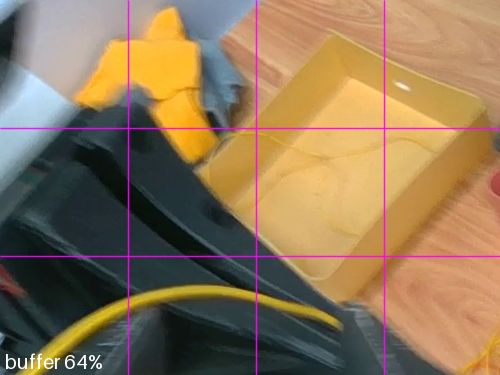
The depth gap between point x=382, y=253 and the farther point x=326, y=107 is 14 cm.
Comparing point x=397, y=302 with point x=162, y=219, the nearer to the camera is point x=162, y=219.
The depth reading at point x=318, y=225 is 63 cm.
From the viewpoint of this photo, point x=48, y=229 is 18 cm away.
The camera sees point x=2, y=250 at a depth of 18 cm.
